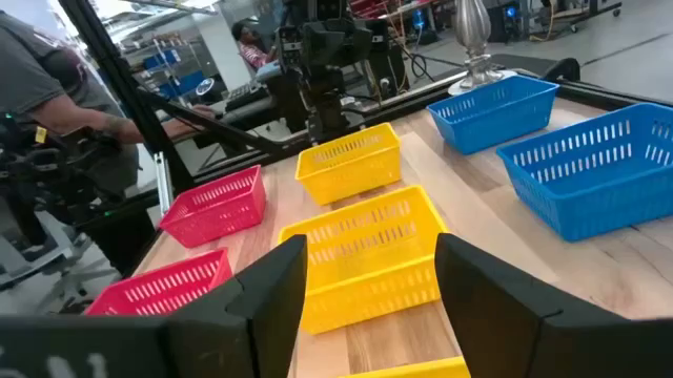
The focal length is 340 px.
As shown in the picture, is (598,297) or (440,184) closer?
(598,297)

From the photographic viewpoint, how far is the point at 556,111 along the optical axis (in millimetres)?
519

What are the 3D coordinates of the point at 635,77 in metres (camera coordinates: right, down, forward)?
(1.762, -0.671, 2.004)

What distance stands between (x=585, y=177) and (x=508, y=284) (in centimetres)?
36.9

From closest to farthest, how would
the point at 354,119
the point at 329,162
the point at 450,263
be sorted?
the point at 450,263, the point at 329,162, the point at 354,119

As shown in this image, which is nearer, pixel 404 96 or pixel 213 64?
pixel 404 96

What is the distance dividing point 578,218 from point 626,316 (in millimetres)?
80

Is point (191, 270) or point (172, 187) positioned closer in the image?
point (191, 270)

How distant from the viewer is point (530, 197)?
0.329 metres

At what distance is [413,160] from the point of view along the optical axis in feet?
1.772

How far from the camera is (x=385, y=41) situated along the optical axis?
578 millimetres

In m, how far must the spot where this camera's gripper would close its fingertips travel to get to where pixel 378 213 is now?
0.272

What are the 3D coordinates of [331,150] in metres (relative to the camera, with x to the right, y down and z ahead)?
(-0.010, -0.067, 0.574)

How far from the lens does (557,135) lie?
355mm

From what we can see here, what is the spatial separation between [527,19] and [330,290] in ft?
12.910

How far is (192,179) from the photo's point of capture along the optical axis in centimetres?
77.5

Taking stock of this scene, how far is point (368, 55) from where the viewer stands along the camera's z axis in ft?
1.826

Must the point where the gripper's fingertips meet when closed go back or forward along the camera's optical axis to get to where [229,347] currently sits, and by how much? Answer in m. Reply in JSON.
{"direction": "back", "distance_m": 0.060}

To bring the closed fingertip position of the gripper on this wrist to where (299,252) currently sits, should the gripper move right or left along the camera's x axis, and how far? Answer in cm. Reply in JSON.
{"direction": "left", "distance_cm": 2.1}

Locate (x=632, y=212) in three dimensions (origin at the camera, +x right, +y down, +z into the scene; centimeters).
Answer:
(24.2, 1.8, 27.8)

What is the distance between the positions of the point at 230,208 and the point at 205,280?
15.5cm

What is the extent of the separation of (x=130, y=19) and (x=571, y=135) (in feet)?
11.755

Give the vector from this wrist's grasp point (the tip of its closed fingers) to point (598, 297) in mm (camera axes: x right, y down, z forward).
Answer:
(178, 59, 135)

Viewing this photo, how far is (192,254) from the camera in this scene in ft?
1.724

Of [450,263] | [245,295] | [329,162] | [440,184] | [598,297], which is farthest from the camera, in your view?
[329,162]

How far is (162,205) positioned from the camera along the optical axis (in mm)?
672

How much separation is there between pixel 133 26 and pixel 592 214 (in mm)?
3636
